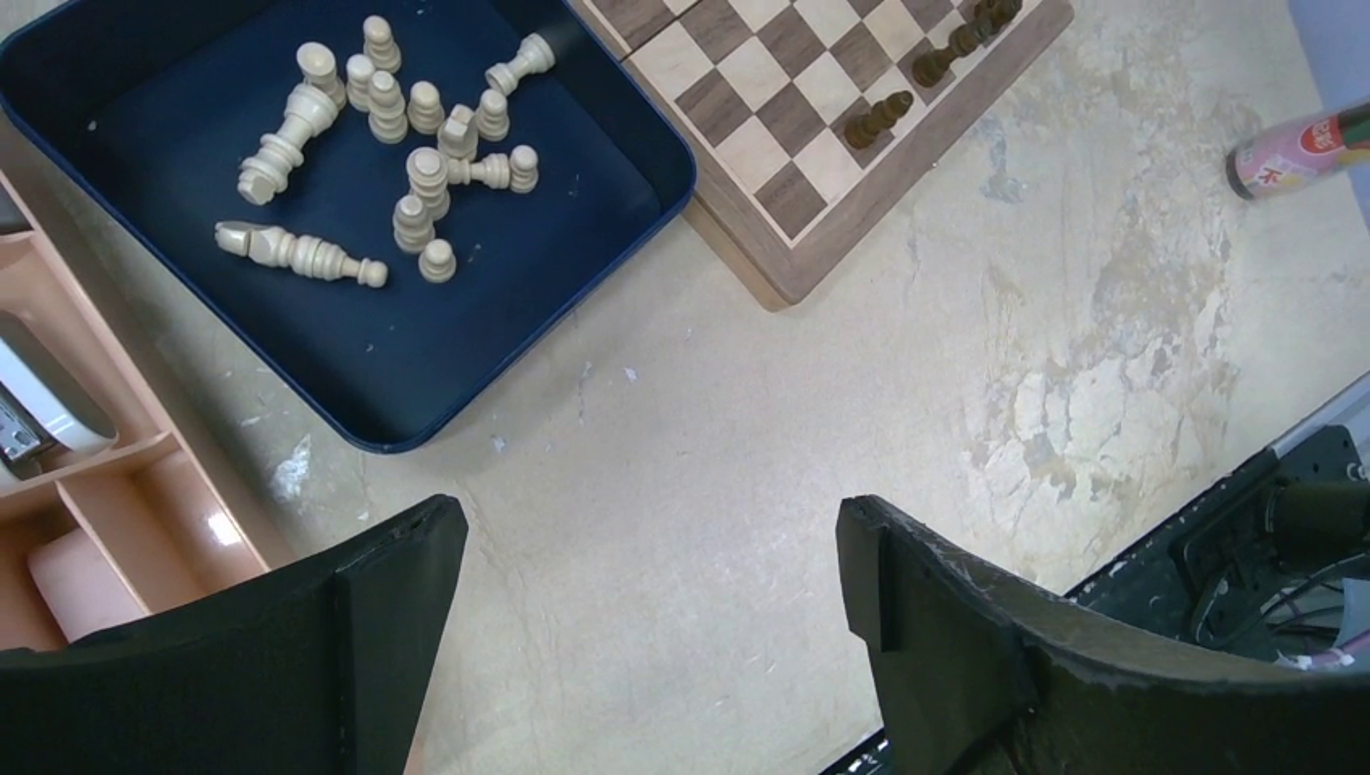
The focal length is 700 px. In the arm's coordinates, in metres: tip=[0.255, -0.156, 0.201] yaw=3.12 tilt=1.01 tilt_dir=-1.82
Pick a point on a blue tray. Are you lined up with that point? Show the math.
Blue tray: pixel (144, 81)
Where the gripper would land if lowered vertically: (545, 499)
Error right in the image ≈ -0.169 m
Error up in the image ≈ 0.169 m
Image right, in the arm's axes = (cos(yaw), sin(yaw)) = (cos(3.12), sin(3.12)) = (-1.000, 0.022)
Image up, in the arm's axes = (-sin(yaw), cos(yaw)) = (-0.022, -1.000)
Move = error right * image right + error up * image up = -0.169 * (-1.000, 0.022) + 0.169 * (-0.022, -1.000) = (0.165, -0.173) m
Target = tip + move = (0.255, -0.156) + (0.165, -0.173) = (0.420, -0.329) m
Length of the move = sqrt(0.165^2 + (-0.173)^2) = 0.239 m
Lined up (within 0.02 m)? 0.239 >= 0.02, so no
